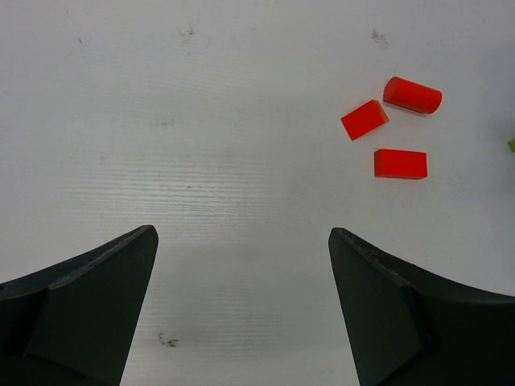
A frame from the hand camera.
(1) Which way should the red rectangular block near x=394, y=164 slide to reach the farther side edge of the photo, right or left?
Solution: left
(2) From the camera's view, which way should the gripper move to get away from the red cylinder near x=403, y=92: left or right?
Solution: left
